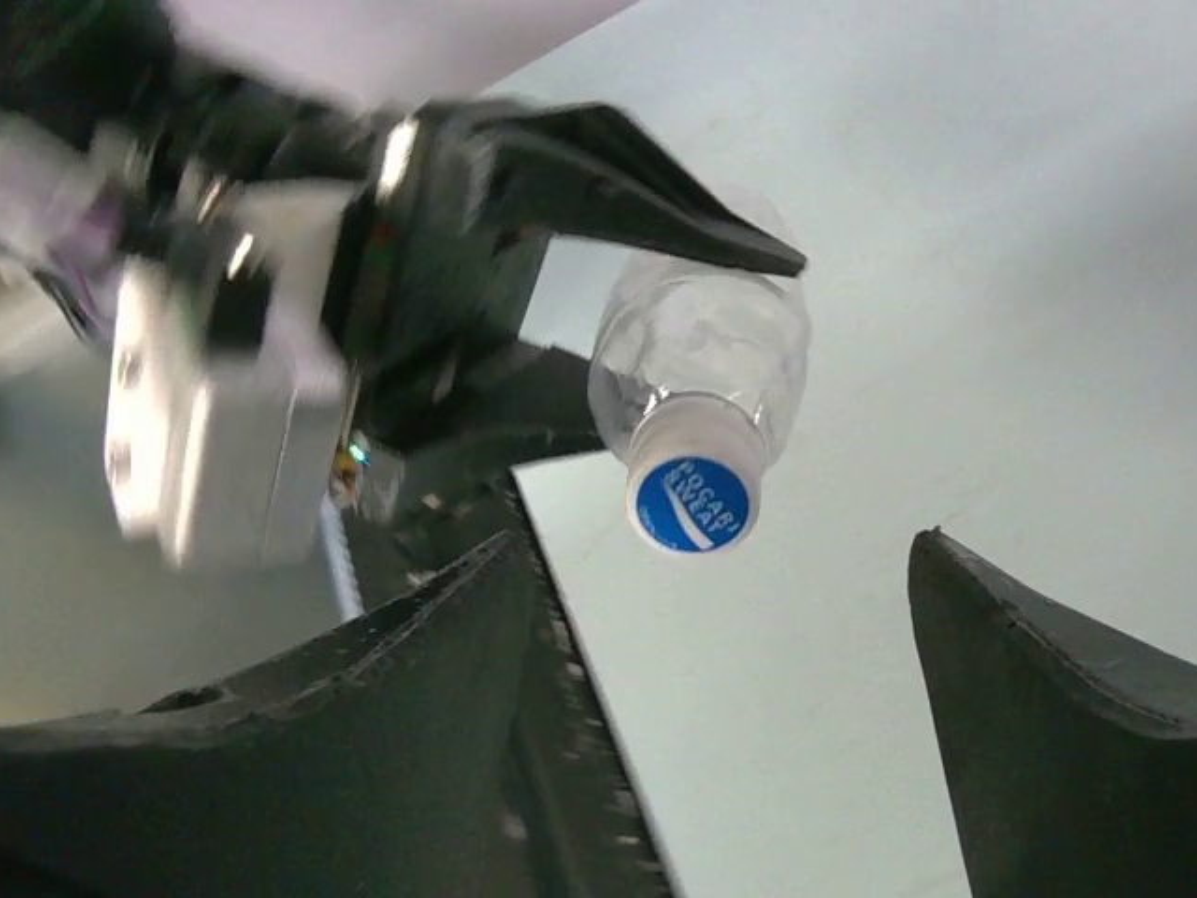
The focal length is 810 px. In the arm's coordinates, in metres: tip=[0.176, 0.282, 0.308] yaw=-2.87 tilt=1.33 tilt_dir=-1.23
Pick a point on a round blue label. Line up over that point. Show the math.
Round blue label: pixel (694, 506)
Where the gripper would land: (874, 725)
Offset right in the picture ≈ -0.010 m
Offset up in the picture ≈ 0.015 m
Picture right, in the arm's axes = (cos(yaw), sin(yaw)) = (cos(-2.87), sin(-2.87)) = (-0.963, -0.268)
Picture up, in the arm's axes = (-sin(yaw), cos(yaw)) = (0.268, -0.963)
Move = offset right × picture right + offset up × picture up = -0.010 × (-0.963, -0.268) + 0.015 × (0.268, -0.963) = (0.014, -0.012) m
New position = tip + move = (0.176, 0.282) + (0.014, -0.012) = (0.190, 0.270) m
Length of the move = √(0.014² + (-0.012)²) = 0.018 m
Already lined up (within 0.02 m)? 0.018 < 0.02, so yes
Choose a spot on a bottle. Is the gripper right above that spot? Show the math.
Bottle: pixel (700, 347)
Where the gripper would land: (874, 725)
Offset right in the picture ≈ -0.013 m
Offset up in the picture ≈ 0.063 m
Picture right, in the arm's axes = (cos(yaw), sin(yaw)) = (cos(-2.87), sin(-2.87)) = (-0.963, -0.268)
Picture up, in the arm's axes = (-sin(yaw), cos(yaw)) = (0.268, -0.963)
Move = offset right × picture right + offset up × picture up = -0.013 × (-0.963, -0.268) + 0.063 × (0.268, -0.963) = (0.029, -0.057) m
New position = tip + move = (0.176, 0.282) + (0.029, -0.057) = (0.205, 0.225) m
Length of the move = √(0.029² + (-0.057)²) = 0.064 m
Lined up (within 0.02 m)? 0.064 ≥ 0.02, so no
